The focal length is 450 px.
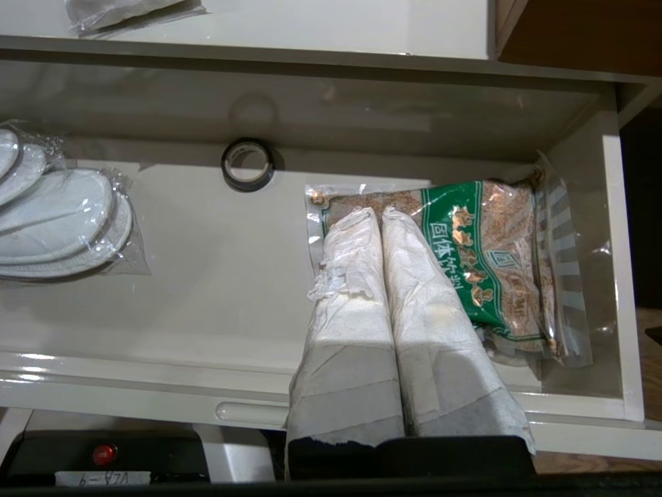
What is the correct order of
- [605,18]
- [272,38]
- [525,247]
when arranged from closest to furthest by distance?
[605,18], [272,38], [525,247]

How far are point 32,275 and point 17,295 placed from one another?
0.160 ft

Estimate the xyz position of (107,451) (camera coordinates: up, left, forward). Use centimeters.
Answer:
(-27.7, 30.4, 60.0)

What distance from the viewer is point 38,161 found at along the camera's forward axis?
0.509 meters

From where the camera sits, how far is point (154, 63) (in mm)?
392

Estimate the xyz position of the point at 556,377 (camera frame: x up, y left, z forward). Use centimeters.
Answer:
(-13.7, -23.9, 46.0)

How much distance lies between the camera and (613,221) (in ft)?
1.229

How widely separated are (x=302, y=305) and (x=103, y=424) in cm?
35.1

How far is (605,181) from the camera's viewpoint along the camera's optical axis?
0.380m

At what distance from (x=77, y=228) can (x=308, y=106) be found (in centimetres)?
28.8

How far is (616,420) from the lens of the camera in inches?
12.27

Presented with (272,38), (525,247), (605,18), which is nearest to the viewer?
(605,18)

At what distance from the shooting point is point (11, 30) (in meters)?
0.361

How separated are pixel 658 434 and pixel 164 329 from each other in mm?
463

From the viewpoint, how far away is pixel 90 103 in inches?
18.65

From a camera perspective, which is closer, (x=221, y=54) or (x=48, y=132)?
(x=221, y=54)

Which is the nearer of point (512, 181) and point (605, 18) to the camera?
point (605, 18)

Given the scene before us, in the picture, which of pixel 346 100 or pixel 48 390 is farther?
pixel 346 100

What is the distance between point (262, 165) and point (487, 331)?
320mm

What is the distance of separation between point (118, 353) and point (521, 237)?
47.0 cm

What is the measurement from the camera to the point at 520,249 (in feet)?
1.581

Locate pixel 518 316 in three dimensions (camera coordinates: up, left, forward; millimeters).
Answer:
(-70, -191, 445)

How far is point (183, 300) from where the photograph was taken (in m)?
0.511
